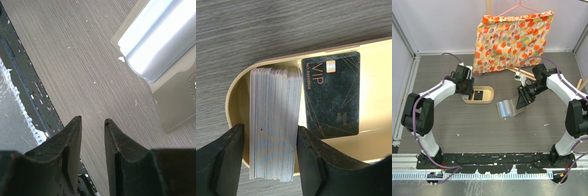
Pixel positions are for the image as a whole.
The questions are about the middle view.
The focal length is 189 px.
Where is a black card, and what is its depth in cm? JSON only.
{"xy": [332, 93], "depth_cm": 18.3}
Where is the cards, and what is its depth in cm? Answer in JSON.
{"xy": [275, 108], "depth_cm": 13.5}
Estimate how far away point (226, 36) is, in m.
0.172
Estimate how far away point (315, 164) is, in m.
0.082
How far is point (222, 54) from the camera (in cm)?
17.6
